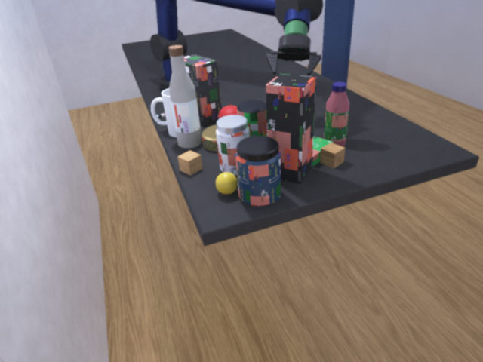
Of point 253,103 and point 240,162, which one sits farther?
point 253,103

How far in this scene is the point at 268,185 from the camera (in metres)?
0.661

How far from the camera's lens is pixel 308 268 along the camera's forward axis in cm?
178.4

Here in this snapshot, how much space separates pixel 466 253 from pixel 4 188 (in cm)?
191.3

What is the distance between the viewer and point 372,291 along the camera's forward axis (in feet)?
5.398

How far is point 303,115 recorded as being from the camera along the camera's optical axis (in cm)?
66.1

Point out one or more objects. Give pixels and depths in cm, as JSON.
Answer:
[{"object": "ball", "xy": [226, 182], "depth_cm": 70.1}, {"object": "box", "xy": [292, 123], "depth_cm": 68.0}]

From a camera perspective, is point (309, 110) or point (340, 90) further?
point (340, 90)

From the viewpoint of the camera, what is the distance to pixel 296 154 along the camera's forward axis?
2.331 feet

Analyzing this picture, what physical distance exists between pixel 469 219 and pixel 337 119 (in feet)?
5.232

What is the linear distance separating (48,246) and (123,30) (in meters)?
3.122

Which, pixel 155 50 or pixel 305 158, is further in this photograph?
pixel 155 50

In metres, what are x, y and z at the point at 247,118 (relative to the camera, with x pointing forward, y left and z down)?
(0.770, -0.012, -0.130)

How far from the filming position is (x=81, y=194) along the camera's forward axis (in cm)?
179.9

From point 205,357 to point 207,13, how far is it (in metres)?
3.396

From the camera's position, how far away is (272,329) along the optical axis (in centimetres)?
151.5

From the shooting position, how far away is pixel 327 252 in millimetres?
1865

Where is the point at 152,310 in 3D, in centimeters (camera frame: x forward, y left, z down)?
(163.4, 39.3, 56.8)
